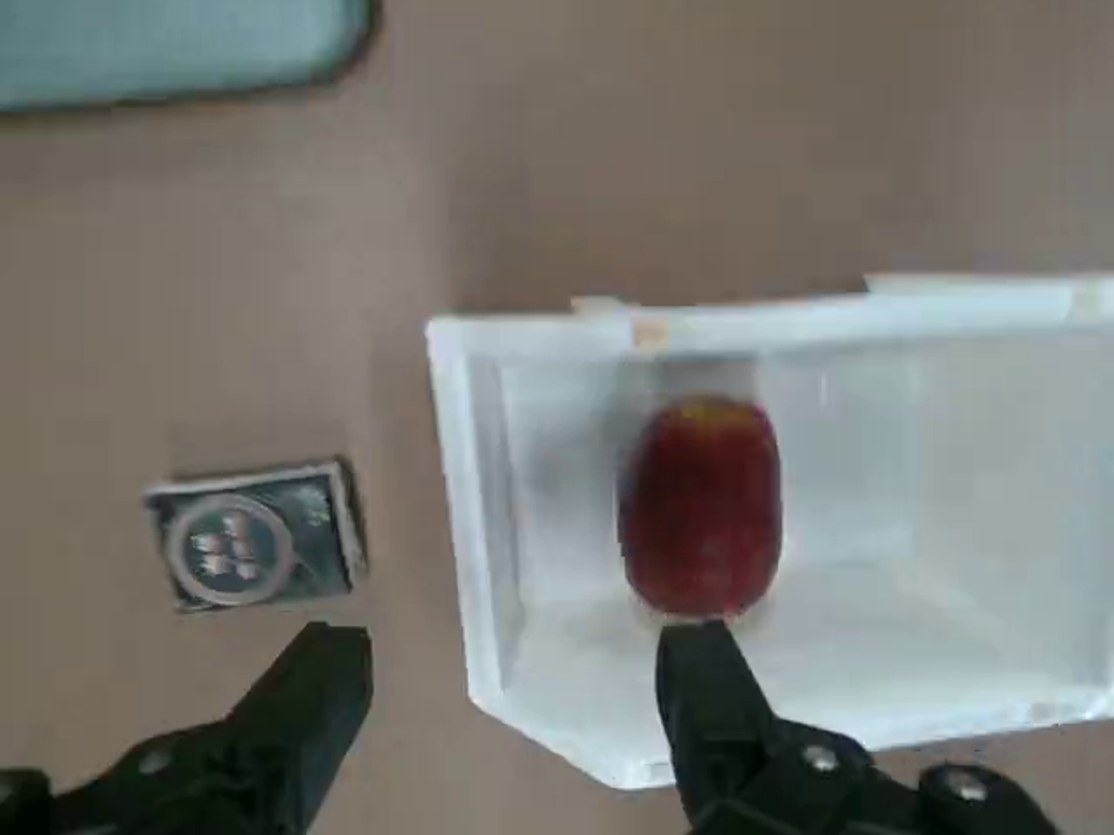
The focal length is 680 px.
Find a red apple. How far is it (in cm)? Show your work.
Pixel: (702, 477)
Edge pixels: (618, 506), (780, 506)
Span in the image = 780 - 618 = 162 px
Actual span: about 6.2 cm
Distance from the camera = focal length * actual span / span in the image = 680 * 6.2 / 162 = 26.0 cm
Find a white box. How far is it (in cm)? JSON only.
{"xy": [937, 604], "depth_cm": 29.4}
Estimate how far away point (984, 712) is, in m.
0.233
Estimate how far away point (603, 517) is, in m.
0.314
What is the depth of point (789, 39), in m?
0.276
